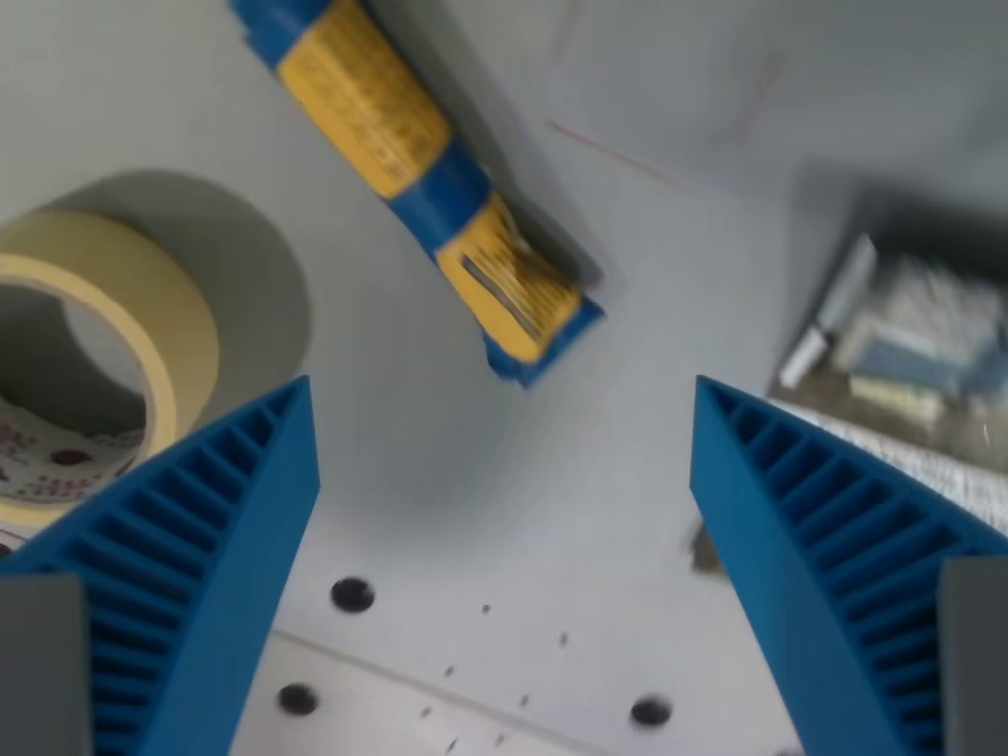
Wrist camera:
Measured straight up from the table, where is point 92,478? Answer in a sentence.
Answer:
Its height is 1.3 inches.
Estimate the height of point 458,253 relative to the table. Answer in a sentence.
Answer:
It's 1.3 inches up.
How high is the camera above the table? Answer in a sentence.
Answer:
The camera is at 12.7 inches.
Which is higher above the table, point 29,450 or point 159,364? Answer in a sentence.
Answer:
Point 159,364 is higher.
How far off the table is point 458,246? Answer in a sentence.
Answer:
Its height is 1.3 inches.
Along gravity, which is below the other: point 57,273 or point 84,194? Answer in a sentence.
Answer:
It's point 84,194.
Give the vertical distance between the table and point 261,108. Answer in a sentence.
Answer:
It's 0.0 inches up.
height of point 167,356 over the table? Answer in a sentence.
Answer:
It's 1.8 inches up.
